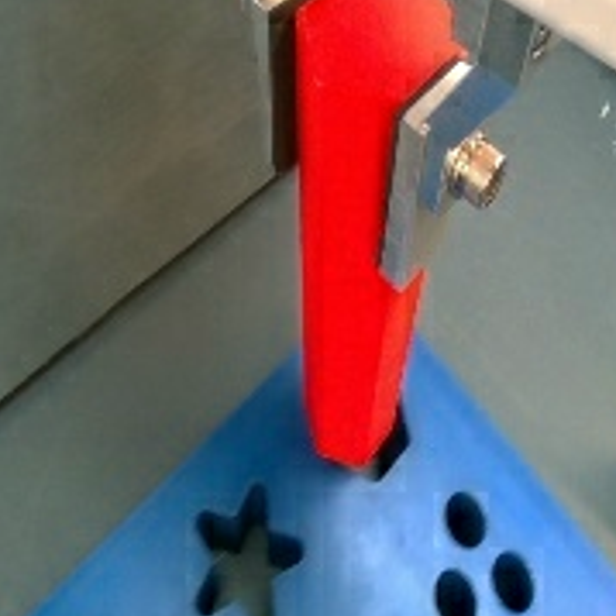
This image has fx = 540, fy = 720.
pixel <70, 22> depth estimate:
28.3 centimeters
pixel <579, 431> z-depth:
31.3 centimeters
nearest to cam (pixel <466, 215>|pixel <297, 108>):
pixel <297, 108>
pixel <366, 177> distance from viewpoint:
12.6 centimeters
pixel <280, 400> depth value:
25.3 centimeters
